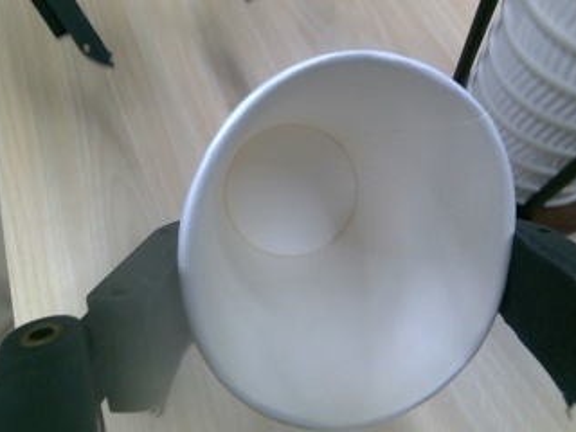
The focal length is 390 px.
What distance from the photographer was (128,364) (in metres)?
0.066

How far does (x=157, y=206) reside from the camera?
0.228 meters

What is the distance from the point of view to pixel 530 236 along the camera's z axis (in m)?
0.082

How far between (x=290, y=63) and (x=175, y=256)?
208mm

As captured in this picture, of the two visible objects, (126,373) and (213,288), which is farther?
(213,288)

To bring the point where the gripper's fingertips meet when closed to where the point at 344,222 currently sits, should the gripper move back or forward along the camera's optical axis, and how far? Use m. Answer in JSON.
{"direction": "forward", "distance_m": 0.047}

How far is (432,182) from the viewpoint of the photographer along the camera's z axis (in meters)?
0.102

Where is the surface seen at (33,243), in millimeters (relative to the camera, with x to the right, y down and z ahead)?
(-143, 16, 228)

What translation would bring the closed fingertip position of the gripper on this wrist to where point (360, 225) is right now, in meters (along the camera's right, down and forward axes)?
(0.012, -0.003, 0.037)

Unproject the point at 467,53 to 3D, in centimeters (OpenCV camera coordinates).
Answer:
(7.8, -7.1, 16.4)

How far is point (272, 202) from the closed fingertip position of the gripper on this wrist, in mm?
52

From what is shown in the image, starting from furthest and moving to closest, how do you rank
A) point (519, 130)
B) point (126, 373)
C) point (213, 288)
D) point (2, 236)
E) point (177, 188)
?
point (2, 236)
point (177, 188)
point (519, 130)
point (213, 288)
point (126, 373)

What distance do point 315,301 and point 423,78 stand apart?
7.1cm

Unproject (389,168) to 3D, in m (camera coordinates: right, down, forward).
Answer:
(0.032, -0.015, 0.121)

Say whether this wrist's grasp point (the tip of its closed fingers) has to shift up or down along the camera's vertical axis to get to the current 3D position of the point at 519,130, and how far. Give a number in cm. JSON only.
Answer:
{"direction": "up", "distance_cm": 4.1}

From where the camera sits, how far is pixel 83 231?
0.228 m

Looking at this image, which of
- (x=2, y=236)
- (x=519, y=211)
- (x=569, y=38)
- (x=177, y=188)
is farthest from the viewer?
(x=2, y=236)

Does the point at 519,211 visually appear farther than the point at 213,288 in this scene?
Yes

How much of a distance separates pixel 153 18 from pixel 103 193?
141mm

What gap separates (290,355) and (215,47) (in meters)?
0.237

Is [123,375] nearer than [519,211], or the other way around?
[123,375]

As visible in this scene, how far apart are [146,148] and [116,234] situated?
0.056 metres

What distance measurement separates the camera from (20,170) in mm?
249

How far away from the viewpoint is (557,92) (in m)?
0.126

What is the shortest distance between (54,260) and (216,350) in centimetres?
18.5

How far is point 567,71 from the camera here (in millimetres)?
119

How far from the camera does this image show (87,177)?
24.1cm
